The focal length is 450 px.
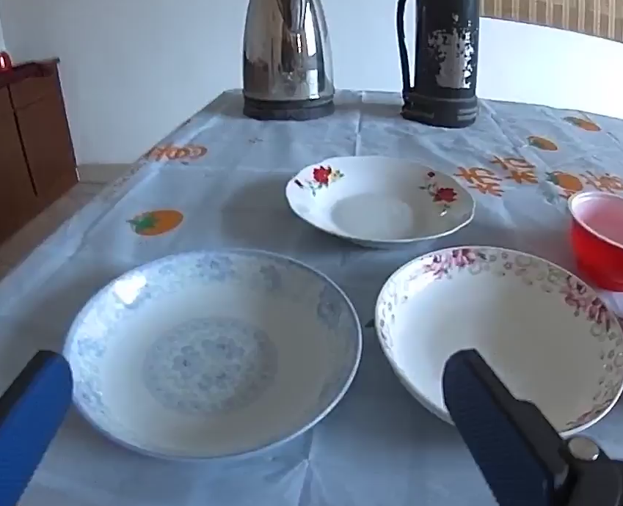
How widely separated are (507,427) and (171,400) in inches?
8.26

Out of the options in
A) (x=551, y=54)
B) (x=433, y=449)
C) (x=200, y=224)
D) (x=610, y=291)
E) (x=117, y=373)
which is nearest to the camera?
(x=433, y=449)

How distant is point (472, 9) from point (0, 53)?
239.3cm

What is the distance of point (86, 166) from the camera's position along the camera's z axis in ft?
7.91

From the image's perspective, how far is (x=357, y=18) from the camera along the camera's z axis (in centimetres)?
177.1

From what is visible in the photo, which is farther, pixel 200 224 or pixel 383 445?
pixel 200 224

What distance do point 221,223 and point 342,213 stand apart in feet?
0.39

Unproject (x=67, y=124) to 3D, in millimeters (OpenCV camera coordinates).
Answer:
(-1407, -746, 2259)

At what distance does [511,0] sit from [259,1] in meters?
1.57

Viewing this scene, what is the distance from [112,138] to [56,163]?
1.198 ft

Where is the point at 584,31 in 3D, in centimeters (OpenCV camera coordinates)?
(130.2, -97.6, 161.0)

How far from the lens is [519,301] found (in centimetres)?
31.5

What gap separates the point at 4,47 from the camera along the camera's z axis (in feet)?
6.74

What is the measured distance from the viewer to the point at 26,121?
6.276 ft

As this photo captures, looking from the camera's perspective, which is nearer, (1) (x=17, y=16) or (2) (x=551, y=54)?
(2) (x=551, y=54)

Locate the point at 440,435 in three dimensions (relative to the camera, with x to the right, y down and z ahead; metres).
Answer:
(0.075, 0.102, 0.232)

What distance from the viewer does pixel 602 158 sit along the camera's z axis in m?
0.60

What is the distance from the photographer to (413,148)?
59.7 centimetres

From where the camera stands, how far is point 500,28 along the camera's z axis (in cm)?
169.7

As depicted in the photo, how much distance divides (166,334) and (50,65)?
7.949ft

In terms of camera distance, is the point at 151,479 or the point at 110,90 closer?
the point at 151,479

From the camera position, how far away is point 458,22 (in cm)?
60.0

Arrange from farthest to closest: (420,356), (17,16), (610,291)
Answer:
(17,16), (610,291), (420,356)
